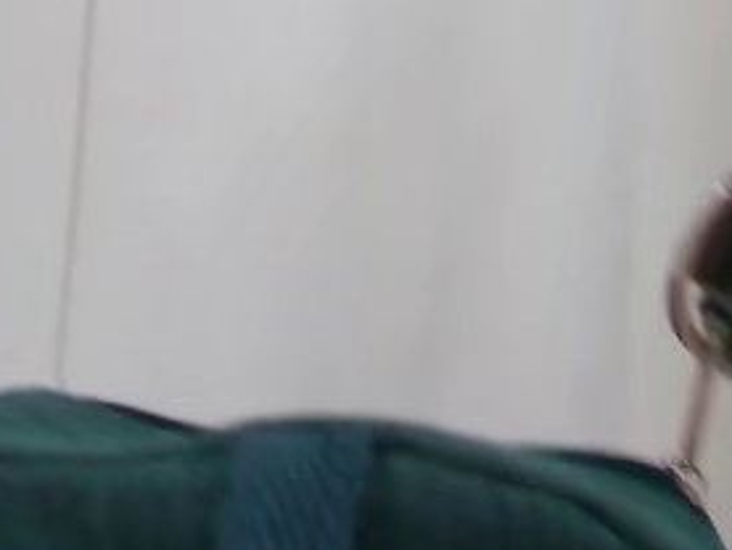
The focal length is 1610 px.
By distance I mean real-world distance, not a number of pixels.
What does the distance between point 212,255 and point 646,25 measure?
2.272ft

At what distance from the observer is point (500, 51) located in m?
1.115

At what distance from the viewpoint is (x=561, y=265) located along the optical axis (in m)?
1.225

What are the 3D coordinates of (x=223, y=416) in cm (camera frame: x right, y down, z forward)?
(-7.3, 7.2, 82.1)

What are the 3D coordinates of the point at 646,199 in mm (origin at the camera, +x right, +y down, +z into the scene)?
(242, -65, 1399)

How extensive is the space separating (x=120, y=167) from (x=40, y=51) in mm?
74

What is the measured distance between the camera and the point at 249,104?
0.836 meters

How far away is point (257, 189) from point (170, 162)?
0.078 meters

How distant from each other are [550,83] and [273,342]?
16.77 inches

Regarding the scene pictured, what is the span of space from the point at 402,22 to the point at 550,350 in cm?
33.2

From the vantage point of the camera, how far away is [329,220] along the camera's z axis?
912mm

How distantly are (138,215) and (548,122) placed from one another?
1.684 ft

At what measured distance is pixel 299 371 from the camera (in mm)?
886

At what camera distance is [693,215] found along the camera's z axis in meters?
1.515

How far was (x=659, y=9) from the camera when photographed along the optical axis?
1.417 m

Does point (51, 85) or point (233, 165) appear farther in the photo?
point (233, 165)

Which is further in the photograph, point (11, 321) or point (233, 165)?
point (233, 165)

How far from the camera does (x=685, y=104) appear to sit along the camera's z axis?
1.493 meters

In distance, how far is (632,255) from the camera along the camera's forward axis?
137.4 cm

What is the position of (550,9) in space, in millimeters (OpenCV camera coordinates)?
(137, -198, 1198)
